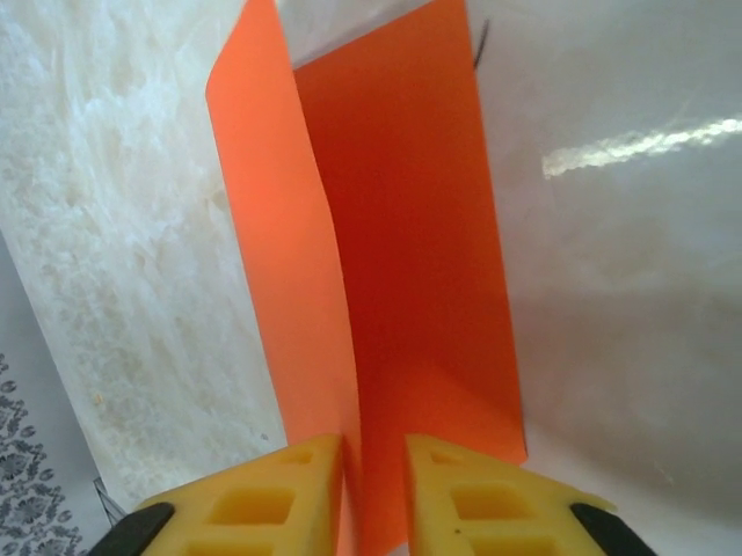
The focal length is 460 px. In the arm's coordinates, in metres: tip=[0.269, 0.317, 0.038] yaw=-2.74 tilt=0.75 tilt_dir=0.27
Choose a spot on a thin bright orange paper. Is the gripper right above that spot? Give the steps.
Thin bright orange paper: pixel (354, 155)
Spot straight below the gripper: (411, 426)
Error right in the picture ≈ -0.022 m
Error up in the picture ≈ 0.057 m
Picture right, in the arm's axes = (cos(yaw), sin(yaw)) = (cos(-2.74), sin(-2.74)) = (-0.920, -0.391)
Picture up, in the arm's axes = (-sin(yaw), cos(yaw)) = (0.391, -0.920)
Move = error right × picture right + error up × picture up = -0.022 × (-0.920, -0.391) + 0.057 × (0.391, -0.920) = (0.043, -0.044) m
Goal = tip + move = (0.269, 0.317) + (0.043, -0.044) = (0.312, 0.273) m
Distance to move = √(0.043² + (-0.044)²) = 0.062 m
Lined up (within 0.02 m)? 0.062 ≥ 0.02, so no
